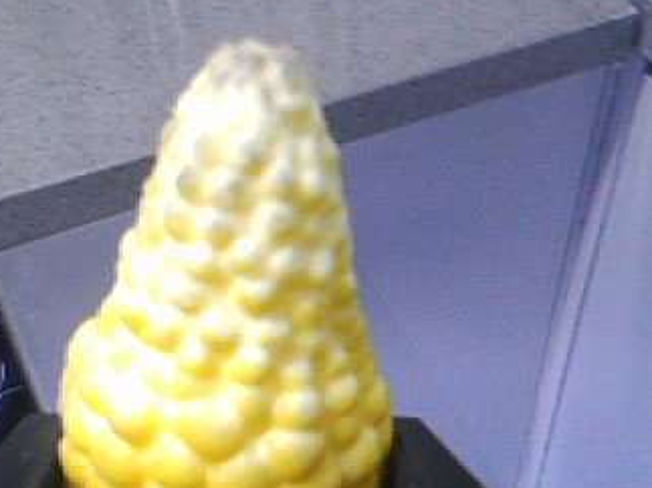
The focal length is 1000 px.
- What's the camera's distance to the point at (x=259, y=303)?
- About 10.1 cm.
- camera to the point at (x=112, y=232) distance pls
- Roughly 63.3 cm from the viewpoint.
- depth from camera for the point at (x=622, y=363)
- Looks like 88.3 cm.
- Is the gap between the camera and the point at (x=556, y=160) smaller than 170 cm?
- yes
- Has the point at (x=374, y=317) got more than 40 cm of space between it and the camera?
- yes
